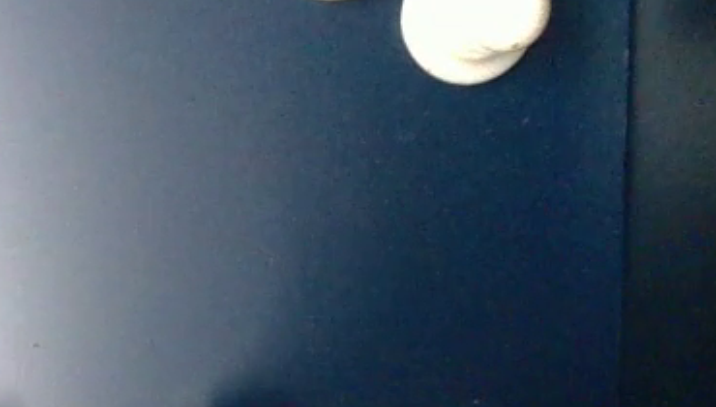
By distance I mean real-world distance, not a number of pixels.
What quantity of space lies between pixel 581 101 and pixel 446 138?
0.68 inches

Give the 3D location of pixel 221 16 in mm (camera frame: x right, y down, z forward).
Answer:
(-17, -23, 103)

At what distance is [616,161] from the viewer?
11.1 centimetres

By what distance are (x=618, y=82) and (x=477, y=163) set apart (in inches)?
0.77

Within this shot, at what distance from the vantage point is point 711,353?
0.094 m

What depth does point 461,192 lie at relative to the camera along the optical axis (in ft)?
0.361

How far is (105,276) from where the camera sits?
10.6cm

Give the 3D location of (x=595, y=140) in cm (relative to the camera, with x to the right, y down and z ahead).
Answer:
(2.9, -0.8, 11.1)

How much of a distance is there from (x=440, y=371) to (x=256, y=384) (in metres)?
0.025

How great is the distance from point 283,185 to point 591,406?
0.052 meters

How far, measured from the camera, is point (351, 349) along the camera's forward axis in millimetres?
112

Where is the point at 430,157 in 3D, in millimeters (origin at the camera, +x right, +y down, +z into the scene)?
(9, -6, 109)

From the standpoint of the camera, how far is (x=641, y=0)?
10.7 cm

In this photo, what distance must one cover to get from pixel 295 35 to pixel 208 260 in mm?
31

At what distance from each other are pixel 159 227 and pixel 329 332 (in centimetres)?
2.7

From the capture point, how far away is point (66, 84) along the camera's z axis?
10.2 cm

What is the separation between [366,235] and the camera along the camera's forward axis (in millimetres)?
109

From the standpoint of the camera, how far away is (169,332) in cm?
10.8
